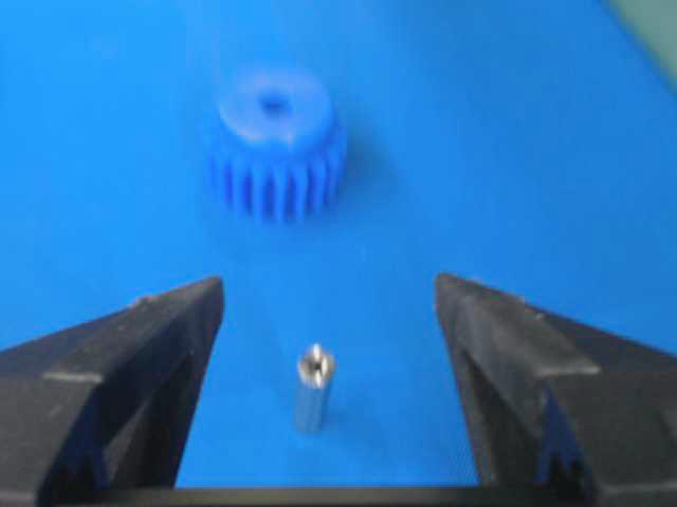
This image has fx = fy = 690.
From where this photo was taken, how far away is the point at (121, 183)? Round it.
roughly 31 cm

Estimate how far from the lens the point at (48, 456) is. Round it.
roughly 7 cm

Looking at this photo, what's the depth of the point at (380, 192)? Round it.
roughly 32 cm

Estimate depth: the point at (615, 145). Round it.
roughly 36 cm

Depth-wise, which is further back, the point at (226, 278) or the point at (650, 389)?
the point at (226, 278)

